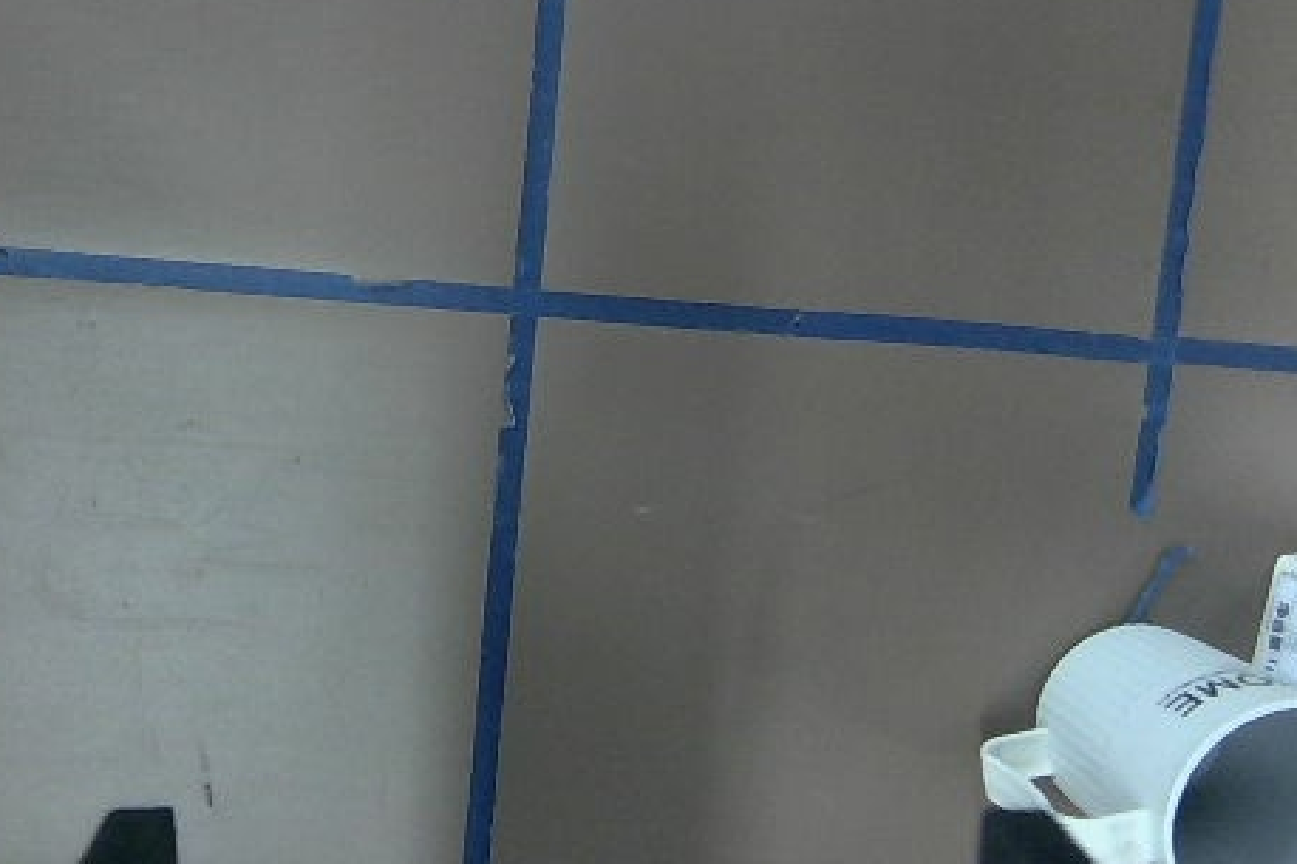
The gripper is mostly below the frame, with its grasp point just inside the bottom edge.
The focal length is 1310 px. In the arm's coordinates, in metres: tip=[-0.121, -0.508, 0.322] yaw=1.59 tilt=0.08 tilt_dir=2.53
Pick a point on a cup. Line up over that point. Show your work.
Cup: at (1224, 777)
Spot straight below the gripper: (465, 483)
Error right in the picture ≈ 0.275 m
Error up in the picture ≈ -0.110 m
Picture right, in the arm's axes = (cos(yaw), sin(yaw)) = (cos(1.59), sin(1.59)) = (-0.019, 1.000)
Picture up, in the arm's axes = (-sin(yaw), cos(yaw)) = (-1.000, -0.019)
Move = error right * picture right + error up * picture up = 0.275 * (-0.019, 1.000) + (-0.110) * (-1.000, -0.019) = (0.105, 0.277) m
New position = tip + move = (-0.121, -0.508) + (0.105, 0.277) = (-0.016, -0.231) m
Length of the move = sqrt(0.105^2 + 0.277^2) = 0.296 m
Already lined up (within 0.02 m)? 0.296 >= 0.02, so no
